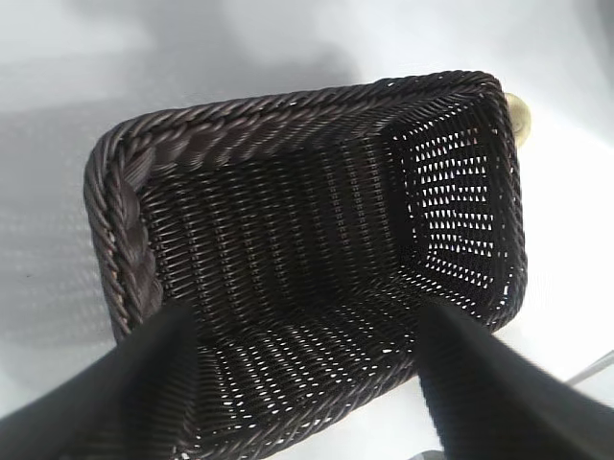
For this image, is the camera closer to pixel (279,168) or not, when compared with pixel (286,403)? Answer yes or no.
no
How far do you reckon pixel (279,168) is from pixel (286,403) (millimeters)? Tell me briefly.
I get 167 mm.
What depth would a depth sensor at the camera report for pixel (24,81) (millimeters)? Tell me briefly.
Maybe 293 mm.
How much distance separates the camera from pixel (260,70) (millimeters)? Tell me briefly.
365 mm.
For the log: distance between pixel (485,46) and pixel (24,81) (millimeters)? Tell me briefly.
Roughly 391 mm in a straight line.
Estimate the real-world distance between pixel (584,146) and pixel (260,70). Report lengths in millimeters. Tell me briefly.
Estimated: 395 mm.
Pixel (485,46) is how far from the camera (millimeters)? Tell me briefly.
That's 478 mm.
